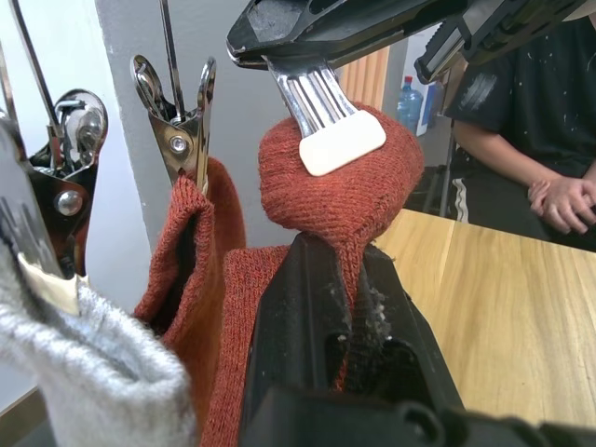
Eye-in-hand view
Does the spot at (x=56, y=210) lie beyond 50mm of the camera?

yes

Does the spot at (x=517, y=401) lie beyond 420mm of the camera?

no

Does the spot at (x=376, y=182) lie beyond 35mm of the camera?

yes

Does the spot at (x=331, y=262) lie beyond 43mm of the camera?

yes

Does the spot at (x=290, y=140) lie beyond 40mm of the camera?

yes

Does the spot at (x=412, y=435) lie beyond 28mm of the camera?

yes

